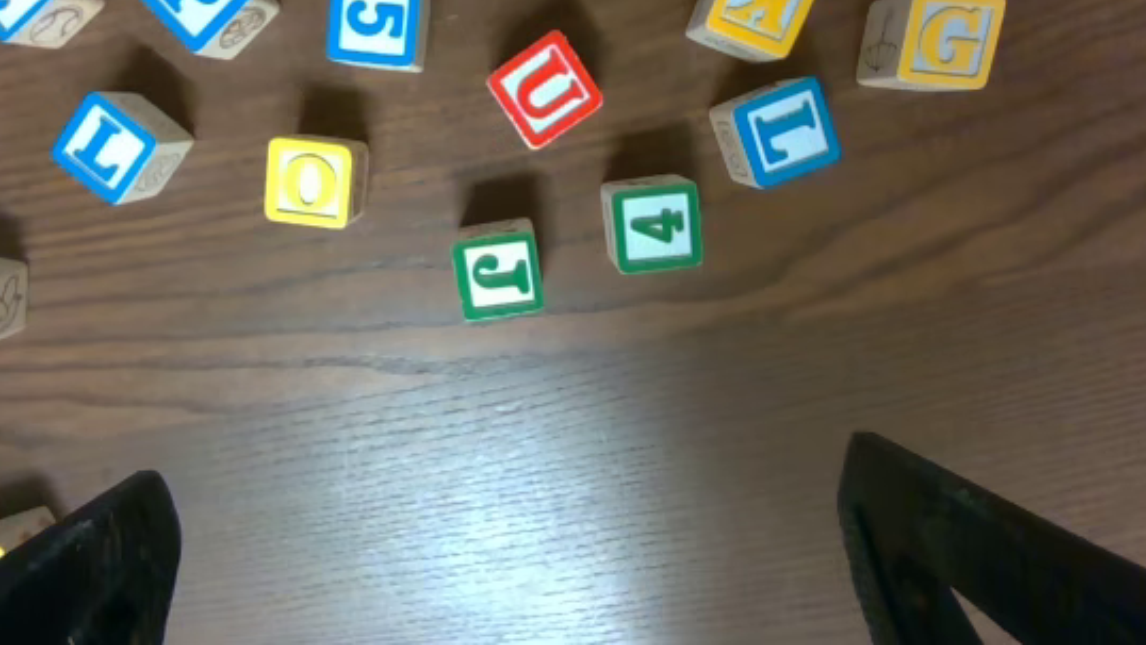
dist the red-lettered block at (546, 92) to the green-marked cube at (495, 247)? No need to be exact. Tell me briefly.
I get 6 centimetres.
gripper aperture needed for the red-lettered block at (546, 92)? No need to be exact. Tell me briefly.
Looks like 3 centimetres.
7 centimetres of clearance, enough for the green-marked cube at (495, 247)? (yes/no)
Yes.
